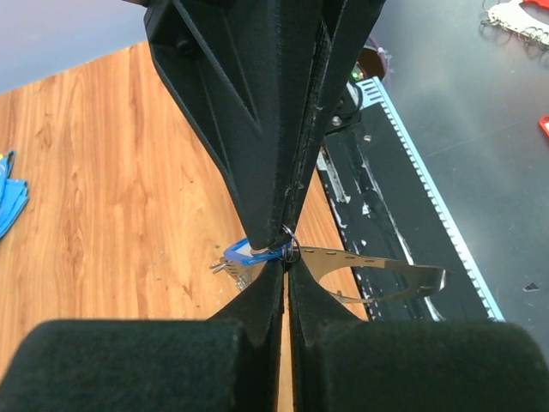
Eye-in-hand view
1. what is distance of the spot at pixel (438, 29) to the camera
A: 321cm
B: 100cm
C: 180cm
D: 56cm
D
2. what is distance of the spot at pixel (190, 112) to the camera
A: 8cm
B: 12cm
B
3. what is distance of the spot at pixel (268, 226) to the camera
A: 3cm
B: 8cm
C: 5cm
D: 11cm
D
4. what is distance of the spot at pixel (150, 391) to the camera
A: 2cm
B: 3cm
B
